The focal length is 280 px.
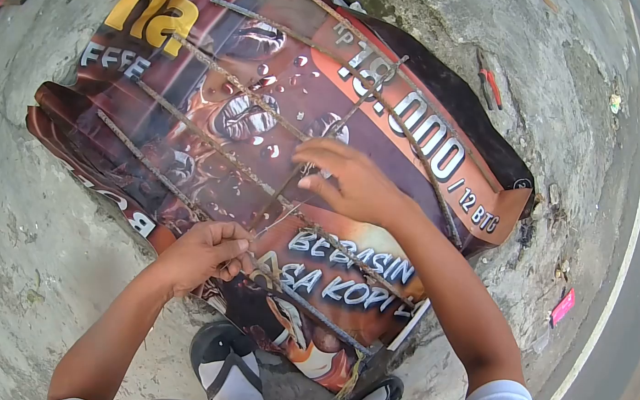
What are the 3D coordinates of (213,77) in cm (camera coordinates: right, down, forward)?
(-21.7, -26.2, 52.4)

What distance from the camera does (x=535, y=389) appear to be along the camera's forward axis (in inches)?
26.52

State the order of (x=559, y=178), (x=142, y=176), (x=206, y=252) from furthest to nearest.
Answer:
(x=559, y=178) → (x=142, y=176) → (x=206, y=252)

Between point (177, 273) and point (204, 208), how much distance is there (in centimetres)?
24.5

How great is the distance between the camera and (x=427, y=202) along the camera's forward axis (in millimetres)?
611

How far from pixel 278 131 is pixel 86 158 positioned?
41.4 centimetres

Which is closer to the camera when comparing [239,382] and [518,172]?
[239,382]

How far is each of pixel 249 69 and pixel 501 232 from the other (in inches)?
25.68

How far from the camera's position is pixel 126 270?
0.366 meters

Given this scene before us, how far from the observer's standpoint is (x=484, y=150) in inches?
23.27

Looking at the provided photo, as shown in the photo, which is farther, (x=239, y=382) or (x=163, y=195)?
(x=163, y=195)

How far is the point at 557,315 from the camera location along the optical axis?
69.1cm

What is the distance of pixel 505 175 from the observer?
1.927 feet

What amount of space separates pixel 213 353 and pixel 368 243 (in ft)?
1.239

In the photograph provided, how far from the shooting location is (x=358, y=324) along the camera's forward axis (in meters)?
0.567

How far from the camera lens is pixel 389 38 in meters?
0.548

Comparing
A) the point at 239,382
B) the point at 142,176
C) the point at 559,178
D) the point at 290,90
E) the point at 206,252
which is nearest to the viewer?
the point at 206,252

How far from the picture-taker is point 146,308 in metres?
0.260

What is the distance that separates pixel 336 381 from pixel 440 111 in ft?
2.077

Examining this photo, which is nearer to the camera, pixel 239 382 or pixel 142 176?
pixel 239 382

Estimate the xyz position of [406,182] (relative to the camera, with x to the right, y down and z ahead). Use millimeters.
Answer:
(192, -42, 614)

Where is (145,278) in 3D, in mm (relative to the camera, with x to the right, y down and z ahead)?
(-195, 84, 264)

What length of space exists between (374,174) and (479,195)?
0.440 m
